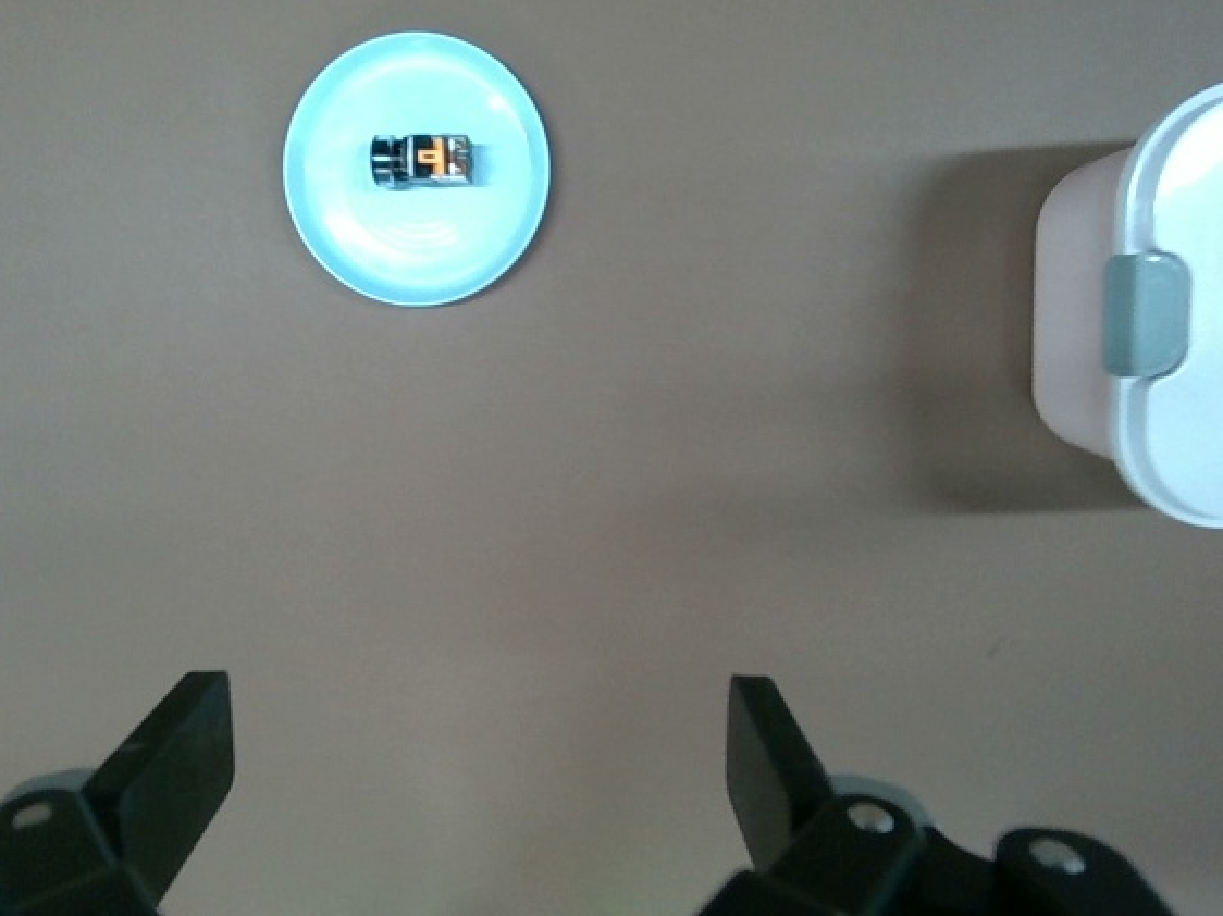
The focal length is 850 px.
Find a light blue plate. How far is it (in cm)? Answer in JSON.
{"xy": [423, 246], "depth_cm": 60.3}
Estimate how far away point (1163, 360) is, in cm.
43.9
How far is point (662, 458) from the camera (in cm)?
61.9
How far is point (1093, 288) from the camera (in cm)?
49.3
